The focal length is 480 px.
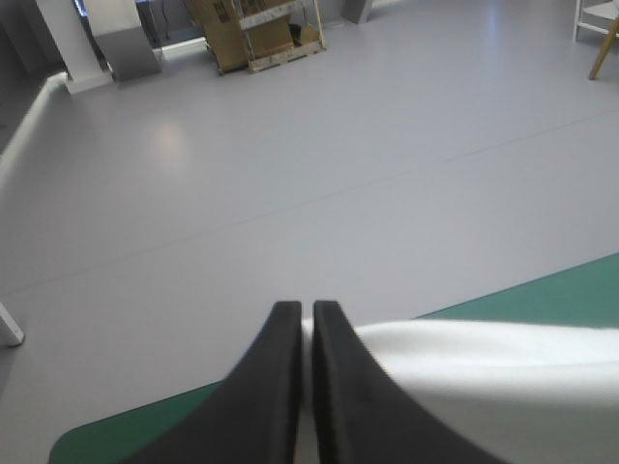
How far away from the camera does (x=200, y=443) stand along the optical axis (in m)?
0.06

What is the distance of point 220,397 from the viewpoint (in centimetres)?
7.5

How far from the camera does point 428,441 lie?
0.206 feet

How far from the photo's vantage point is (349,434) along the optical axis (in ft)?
0.21

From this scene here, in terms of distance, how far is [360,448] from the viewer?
61 millimetres

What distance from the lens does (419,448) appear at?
6.1 centimetres

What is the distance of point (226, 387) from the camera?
7.9cm

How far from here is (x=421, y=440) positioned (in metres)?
0.06
